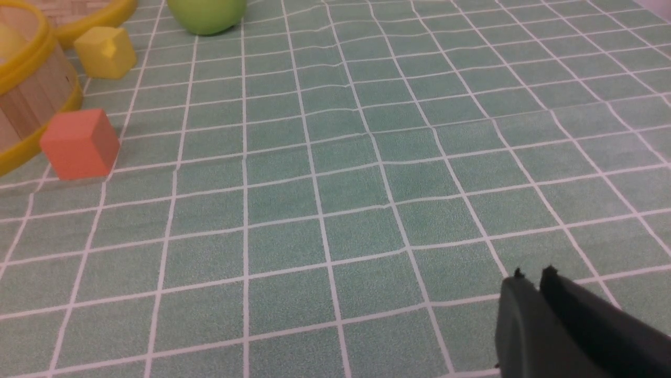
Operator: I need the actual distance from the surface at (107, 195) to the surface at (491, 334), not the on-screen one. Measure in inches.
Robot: 10.5 in
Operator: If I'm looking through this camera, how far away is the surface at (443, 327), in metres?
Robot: 0.243 m
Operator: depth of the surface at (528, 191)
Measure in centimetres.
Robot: 31.1 cm
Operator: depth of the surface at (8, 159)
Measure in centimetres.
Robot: 35.4 cm
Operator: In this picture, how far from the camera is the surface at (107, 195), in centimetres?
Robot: 33.2 cm
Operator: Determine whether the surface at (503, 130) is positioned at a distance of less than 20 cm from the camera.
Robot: no
